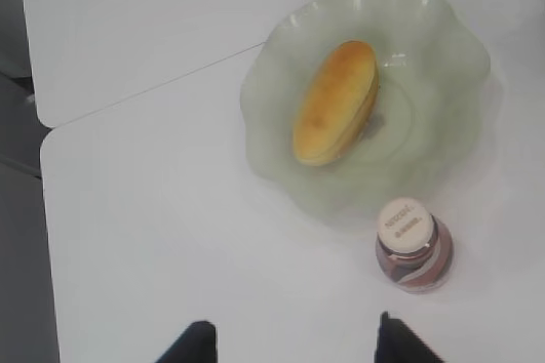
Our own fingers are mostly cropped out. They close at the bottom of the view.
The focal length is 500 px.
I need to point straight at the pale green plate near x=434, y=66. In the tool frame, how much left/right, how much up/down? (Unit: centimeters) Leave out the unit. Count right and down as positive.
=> (13.0, -4.0)
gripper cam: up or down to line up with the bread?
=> up
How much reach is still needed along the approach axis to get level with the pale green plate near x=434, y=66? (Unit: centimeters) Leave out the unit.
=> 38.1
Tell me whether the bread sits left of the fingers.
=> Nope
